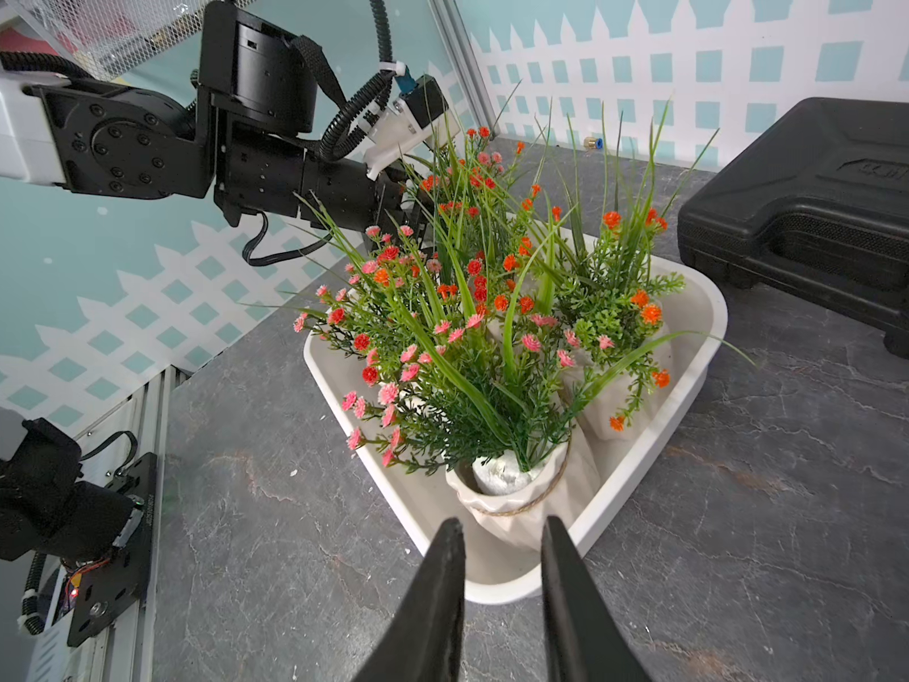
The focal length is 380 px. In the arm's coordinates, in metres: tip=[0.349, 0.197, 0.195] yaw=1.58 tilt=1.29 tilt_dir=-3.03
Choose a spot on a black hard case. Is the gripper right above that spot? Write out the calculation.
Black hard case: at (888, 235)
Spot straight below the gripper: (615, 666)
Error right in the image ≈ 0.225 m
Error up in the image ≈ 0.187 m
Image right, in the arm's axes = (cos(yaw), sin(yaw)) = (cos(1.58), sin(1.58)) = (-0.009, 1.000)
Image up, in the arm's axes = (-sin(yaw), cos(yaw)) = (-1.000, -0.009)
Move = error right × image right + error up × image up = 0.225 × (-0.009, 1.000) + 0.187 × (-1.000, -0.009) = (-0.189, 0.223) m
Goal = tip + move = (0.349, 0.197) + (-0.189, 0.223) = (0.160, 0.420) m
Distance to move = √((-0.189)² + 0.223²) = 0.292 m
Lined up (within 0.02 m)? 0.292 ≥ 0.02, so no
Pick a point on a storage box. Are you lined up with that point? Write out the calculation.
Storage box: at (693, 378)
Spot straight below the gripper: (615, 666)
Error right in the image ≈ 0.079 m
Error up in the image ≈ 0.110 m
Image right, in the arm's axes = (cos(yaw), sin(yaw)) = (cos(1.58), sin(1.58)) = (-0.009, 1.000)
Image up, in the arm's axes = (-sin(yaw), cos(yaw)) = (-1.000, -0.009)
Move = error right × image right + error up × image up = 0.079 × (-0.009, 1.000) + 0.110 × (-1.000, -0.009) = (-0.111, 0.078) m
Goal = tip + move = (0.349, 0.197) + (-0.111, 0.078) = (0.238, 0.275) m
Distance to move = √((-0.111)² + 0.078²) = 0.136 m
Lined up (within 0.02 m)? 0.136 ≥ 0.02, so no
